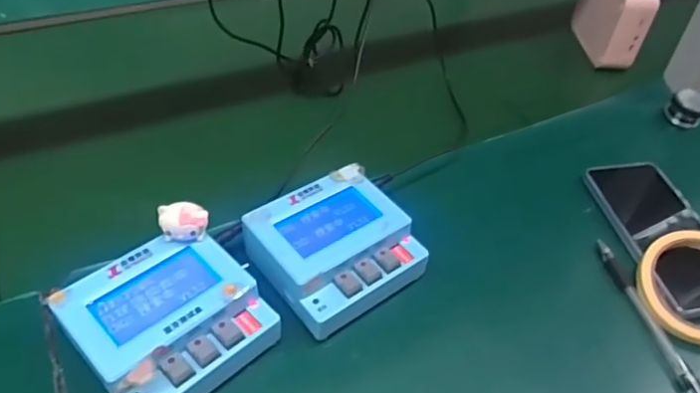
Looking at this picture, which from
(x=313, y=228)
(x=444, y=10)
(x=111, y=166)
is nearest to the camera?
(x=313, y=228)

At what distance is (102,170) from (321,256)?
0.918 ft

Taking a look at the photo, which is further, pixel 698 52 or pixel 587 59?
pixel 587 59

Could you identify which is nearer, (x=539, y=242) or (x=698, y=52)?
(x=539, y=242)

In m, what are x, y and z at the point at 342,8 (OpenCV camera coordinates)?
(-0.007, -0.199, 0.596)

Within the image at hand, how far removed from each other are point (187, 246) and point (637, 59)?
0.58 m

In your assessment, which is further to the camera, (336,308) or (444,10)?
(444,10)

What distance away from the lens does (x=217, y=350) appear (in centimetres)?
34.4

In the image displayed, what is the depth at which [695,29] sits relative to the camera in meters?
0.58

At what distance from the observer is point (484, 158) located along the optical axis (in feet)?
1.75

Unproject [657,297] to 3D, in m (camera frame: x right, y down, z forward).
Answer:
(0.234, 0.077, 0.403)

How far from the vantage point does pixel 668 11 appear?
2.060ft

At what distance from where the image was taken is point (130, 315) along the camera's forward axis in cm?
34.5

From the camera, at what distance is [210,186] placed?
1.846 ft

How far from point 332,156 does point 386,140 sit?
0.06 m

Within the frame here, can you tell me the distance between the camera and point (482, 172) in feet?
1.75

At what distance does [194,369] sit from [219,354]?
0.02 meters

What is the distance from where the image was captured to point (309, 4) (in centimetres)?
64.0

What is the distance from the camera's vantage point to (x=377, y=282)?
388 millimetres

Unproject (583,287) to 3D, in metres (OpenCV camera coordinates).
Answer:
(0.197, 0.077, 0.451)

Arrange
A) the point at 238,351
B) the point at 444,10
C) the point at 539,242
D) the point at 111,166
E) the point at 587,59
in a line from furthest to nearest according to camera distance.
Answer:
1. the point at 444,10
2. the point at 587,59
3. the point at 111,166
4. the point at 539,242
5. the point at 238,351

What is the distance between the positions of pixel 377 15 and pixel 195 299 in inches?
14.32

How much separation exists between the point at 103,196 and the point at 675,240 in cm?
50.5
